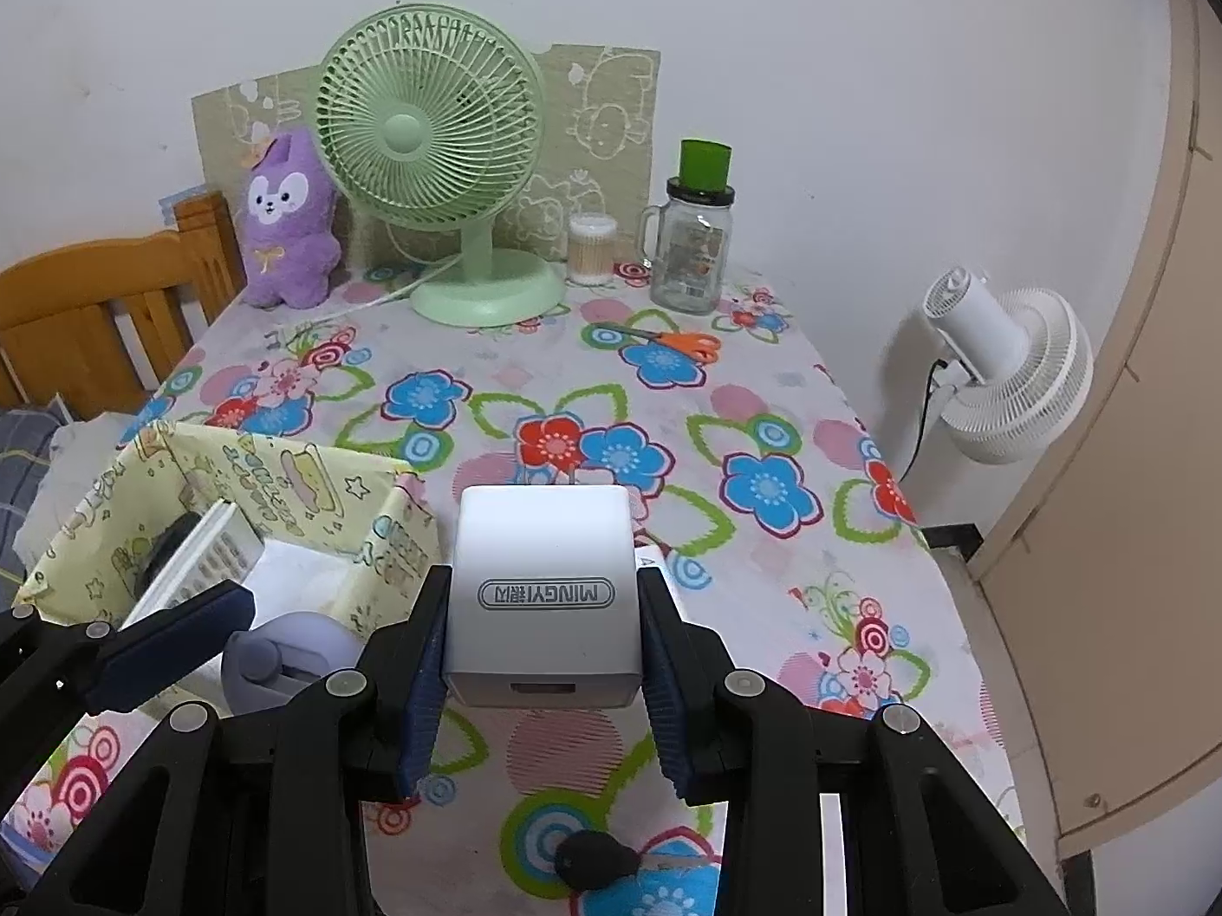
Operator: Is the smaller white charger less than 0.6 in wide from edge to edge?
Robot: No
Operator: In the frame, which way do you look from the green desk fan to find the purple plush toy: down or up?
Robot: Down
Operator: Moving the smaller white charger horizontally to reach the purple plush toy: right or left?
Robot: Left
Operator: Okay, so there's the smaller white charger. Is the purple plush toy closer to the camera than that, or farther?
Robot: Farther
Operator: Looking through the camera, how would the smaller white charger seen at <541, 598> have to move, left/right, up/down and forward/back, to end up at the small lilac oval gadget seen at <267, 665>?
Robot: 2.7 in to the left, 1.0 in down, 0.5 in forward
